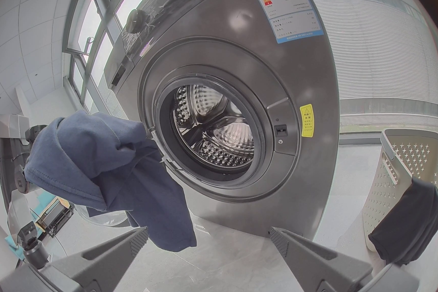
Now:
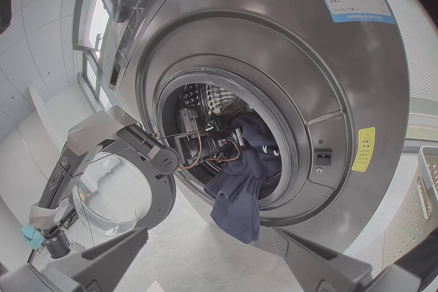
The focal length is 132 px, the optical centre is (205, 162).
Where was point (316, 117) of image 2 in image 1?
[272, 103]
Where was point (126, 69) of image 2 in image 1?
[130, 73]
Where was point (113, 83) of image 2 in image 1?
[114, 84]
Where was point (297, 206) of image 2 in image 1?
[271, 177]
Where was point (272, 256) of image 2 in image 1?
[259, 238]
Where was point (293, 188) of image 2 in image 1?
[265, 160]
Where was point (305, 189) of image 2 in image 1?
[273, 160]
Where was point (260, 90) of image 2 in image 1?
[234, 88]
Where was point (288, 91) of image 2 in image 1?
[252, 88]
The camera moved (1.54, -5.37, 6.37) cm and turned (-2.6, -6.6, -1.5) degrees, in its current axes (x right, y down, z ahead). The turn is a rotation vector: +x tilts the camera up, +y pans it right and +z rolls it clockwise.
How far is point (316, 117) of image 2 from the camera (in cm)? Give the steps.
Same point in image 1: (272, 103)
Lens distortion: too large to triangulate
Depth by eye ≈ 10.9 cm
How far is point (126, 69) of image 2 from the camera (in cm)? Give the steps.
Same point in image 1: (130, 73)
Lens distortion: too large to triangulate
Depth by eye ≈ 23.0 cm
